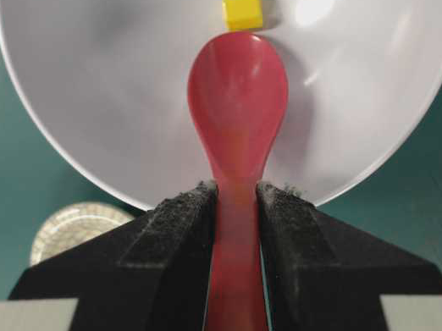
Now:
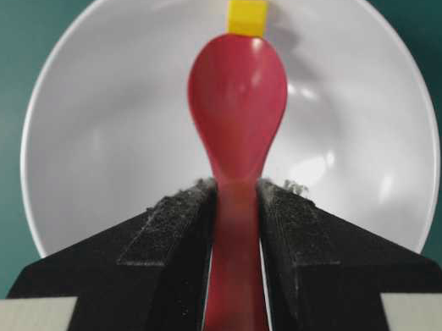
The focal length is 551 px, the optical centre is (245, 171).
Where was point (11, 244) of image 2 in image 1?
[0, 98]
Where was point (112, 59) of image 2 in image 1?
out of view
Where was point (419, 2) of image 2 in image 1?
out of view
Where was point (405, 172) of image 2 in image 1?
[426, 3]
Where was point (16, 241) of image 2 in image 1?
[5, 95]
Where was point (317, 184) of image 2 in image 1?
[327, 24]
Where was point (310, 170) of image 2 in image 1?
[318, 7]
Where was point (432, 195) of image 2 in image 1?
out of view
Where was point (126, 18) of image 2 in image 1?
out of view
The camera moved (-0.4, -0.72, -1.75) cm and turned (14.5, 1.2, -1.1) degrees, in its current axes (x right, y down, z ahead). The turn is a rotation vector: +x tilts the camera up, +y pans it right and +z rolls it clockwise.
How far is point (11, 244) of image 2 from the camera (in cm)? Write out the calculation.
Match in image 1: (0, 98)
Lens distortion: small
Corrected for the turn = (0, 98) rotated by (-14.5, -1.2, 1.1) degrees = (-13, 233)
Disparity in x = -13 - 11 = -24 px
Pixels from centre = -13 - 245 = -258 px
Depth = (focal length · move right - pixels from centre · move ahead) / disparity = (551 · (-0.4) - (-258) · (-1.75)) / (-24) = (-220.4 - 451.5) / (-24) = -671.9 / (-24) = 28.0 cm
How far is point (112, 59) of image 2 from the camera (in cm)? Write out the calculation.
Match in image 1: out of view, so can't triangulate
Estimated depth ≈ 22.3 cm
